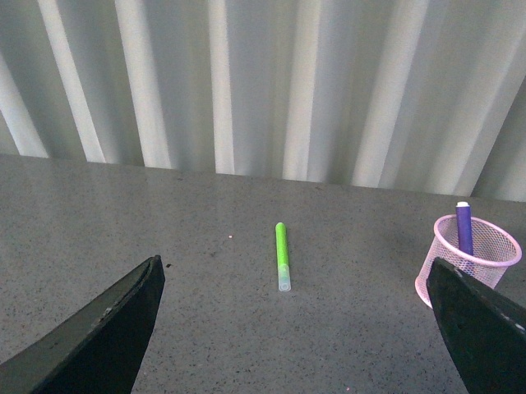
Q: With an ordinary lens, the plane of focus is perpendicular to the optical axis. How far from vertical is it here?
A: 31 deg
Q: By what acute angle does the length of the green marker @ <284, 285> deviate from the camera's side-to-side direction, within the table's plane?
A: 90 deg
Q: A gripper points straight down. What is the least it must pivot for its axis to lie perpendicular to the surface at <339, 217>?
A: 0 deg
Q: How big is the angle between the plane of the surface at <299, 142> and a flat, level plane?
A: 84 deg
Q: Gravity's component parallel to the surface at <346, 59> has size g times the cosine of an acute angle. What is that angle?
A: 2 deg
